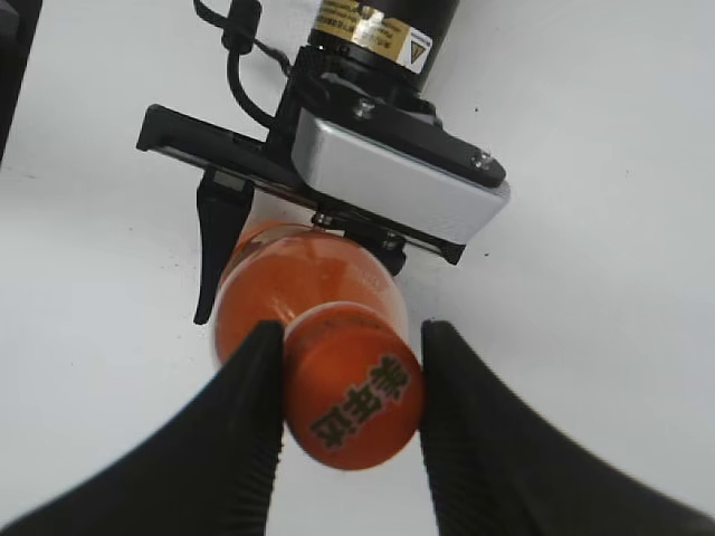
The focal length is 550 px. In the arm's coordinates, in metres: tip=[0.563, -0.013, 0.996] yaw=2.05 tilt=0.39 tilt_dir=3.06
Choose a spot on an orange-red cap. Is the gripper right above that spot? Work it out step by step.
Orange-red cap: at (356, 402)
Going straight down, the gripper lands at: (354, 363)
Offset right in the picture ≈ -0.004 m
Offset up in the picture ≈ -0.003 m
Picture right, in the arm's axes = (cos(yaw), sin(yaw)) = (cos(2.05), sin(2.05)) = (-0.461, 0.887)
Picture up, in the arm's axes = (-sin(yaw), cos(yaw)) = (-0.887, -0.461)
Move = offset right × picture right + offset up × picture up = -0.004 × (-0.461, 0.887) + (-0.003) × (-0.887, -0.461) = (0.005, -0.002) m
New position = tip + move = (0.563, -0.013) + (0.005, -0.002) = (0.568, -0.015) m
Length of the move = √(0.005² + (-0.002)²) = 0.005 m
Lined up (within 0.02 m)? 0.005 < 0.02, so yes
